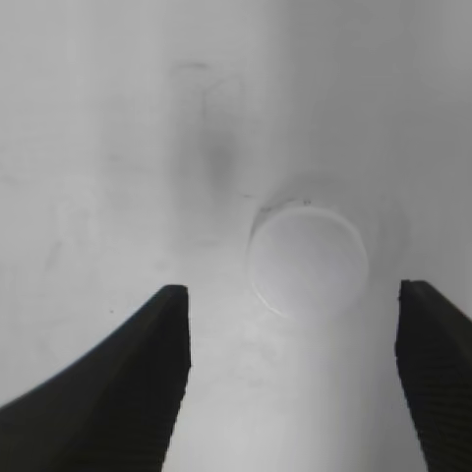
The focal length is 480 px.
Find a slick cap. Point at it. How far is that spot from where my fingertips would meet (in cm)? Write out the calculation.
Where the fingertips would meet: pixel (295, 319), depth ~ 12.1 cm
Slick cap: pixel (308, 261), depth ~ 15.9 cm
Forward = object depth - fingertip depth = 15.9 - 12.1 = 3.8 cm
Right of the fingertips ~ 0.4 cm
Down from the fingertips ~ -1.1 cm
Straight-line distance = sqrt(forward**2 + right**2 + down**2) = sqrt(3.8**2 + 0.4**2 + (-1.1)**2) = 4.0 cm
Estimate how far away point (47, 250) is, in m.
0.161
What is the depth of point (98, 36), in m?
0.141
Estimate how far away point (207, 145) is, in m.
0.150
